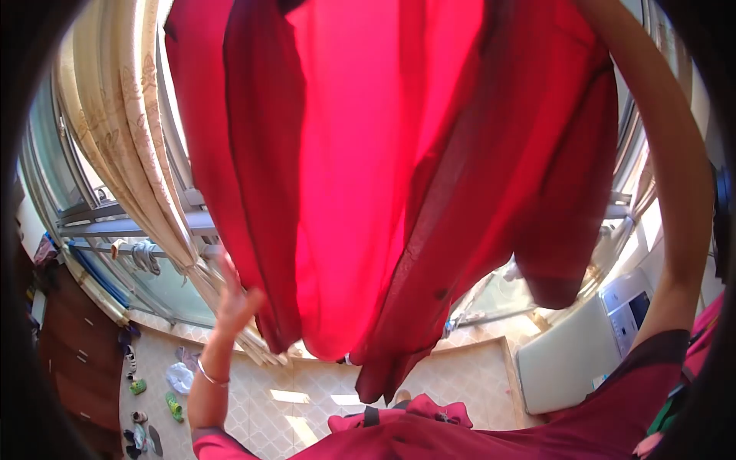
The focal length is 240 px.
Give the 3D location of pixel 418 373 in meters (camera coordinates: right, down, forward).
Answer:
(0.280, 0.894, 1.191)

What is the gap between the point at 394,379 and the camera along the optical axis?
1.056 feet

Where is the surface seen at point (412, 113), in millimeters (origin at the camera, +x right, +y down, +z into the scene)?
(29, -81, 157)

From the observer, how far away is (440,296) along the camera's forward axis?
226 millimetres

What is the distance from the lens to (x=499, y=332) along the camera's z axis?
1259 mm

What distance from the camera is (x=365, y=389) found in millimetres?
336

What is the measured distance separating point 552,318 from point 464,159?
61.56 inches

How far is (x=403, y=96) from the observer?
15.1cm

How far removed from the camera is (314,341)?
15.05 inches

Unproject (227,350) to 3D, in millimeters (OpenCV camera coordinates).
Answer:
(-209, 183, 258)

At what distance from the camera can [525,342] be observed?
121.1 centimetres

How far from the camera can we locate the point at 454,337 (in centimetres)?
125.7

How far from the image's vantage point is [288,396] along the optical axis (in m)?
1.032
